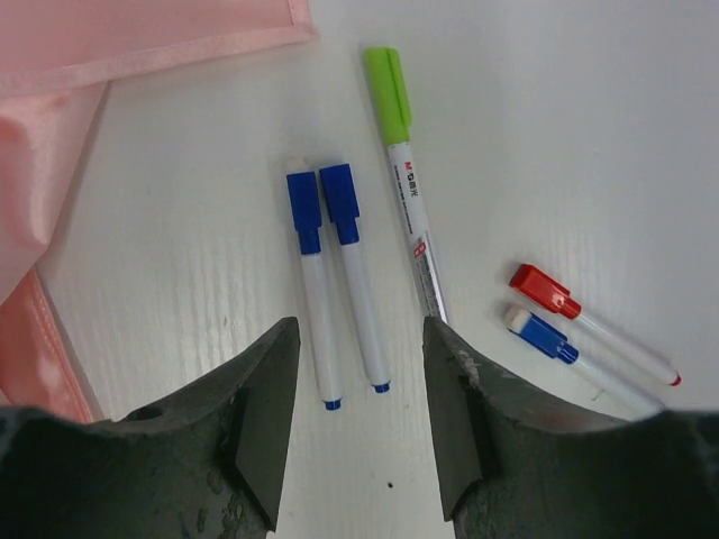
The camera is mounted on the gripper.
Input: Depth estimate for the spot at pixel 375,49, please. (Unit: millimetres)
Output: 182
Input: I'd like the distance from the camera to the spot at pixel 173,142. (Unit: millimetres)
Output: 184
Input: distance from the spot at pixel 502,456 to the spot at pixel 375,49 (millimetres)?
Output: 168
Input: What's the z-distance of the spot at pixel 681,402 from the camera (millimetres)?
Output: 232
Input: What is the Euclidean distance between the spot at pixel 547,227 and the spot at pixel 681,402 (millimetres)?
Output: 124
Input: Camera distance of the spot at pixel 308,375 (millimetres)?
Output: 205
